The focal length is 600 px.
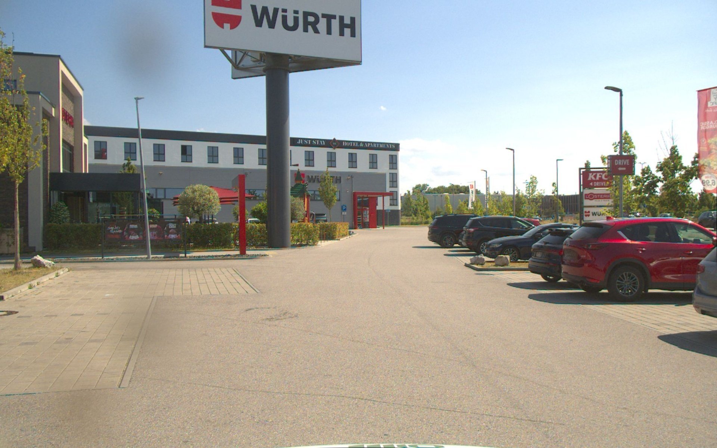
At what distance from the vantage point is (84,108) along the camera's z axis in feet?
128

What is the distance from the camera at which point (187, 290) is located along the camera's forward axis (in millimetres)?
13878

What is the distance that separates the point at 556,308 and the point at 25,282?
479 inches

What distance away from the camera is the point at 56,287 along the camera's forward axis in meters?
14.4

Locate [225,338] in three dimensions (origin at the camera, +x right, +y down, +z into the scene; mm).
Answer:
(-1896, 1535, 8254)

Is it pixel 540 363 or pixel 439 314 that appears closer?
pixel 540 363

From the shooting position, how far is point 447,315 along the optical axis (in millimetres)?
10206

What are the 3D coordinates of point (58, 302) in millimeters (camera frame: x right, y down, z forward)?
(-6061, 1545, 11952)

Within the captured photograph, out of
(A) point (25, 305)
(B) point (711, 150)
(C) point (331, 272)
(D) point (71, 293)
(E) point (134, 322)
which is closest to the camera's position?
(E) point (134, 322)

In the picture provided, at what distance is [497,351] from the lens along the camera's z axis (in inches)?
293

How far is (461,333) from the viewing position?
27.8 ft

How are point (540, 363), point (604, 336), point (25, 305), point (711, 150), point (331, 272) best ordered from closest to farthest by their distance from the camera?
point (540, 363) → point (604, 336) → point (25, 305) → point (331, 272) → point (711, 150)

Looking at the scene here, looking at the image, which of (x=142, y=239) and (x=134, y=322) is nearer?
(x=134, y=322)

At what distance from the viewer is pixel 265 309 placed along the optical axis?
10892 millimetres

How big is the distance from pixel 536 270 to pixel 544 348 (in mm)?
8439

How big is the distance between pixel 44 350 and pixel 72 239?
23.3 metres

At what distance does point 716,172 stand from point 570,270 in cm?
1381

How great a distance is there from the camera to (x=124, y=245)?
79.7 feet

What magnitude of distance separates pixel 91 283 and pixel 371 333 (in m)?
9.90

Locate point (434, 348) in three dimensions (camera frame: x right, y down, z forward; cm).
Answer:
(88, 153, 758)

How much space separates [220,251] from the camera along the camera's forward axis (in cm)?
2879

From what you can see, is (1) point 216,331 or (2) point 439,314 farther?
(2) point 439,314

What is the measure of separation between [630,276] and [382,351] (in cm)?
711
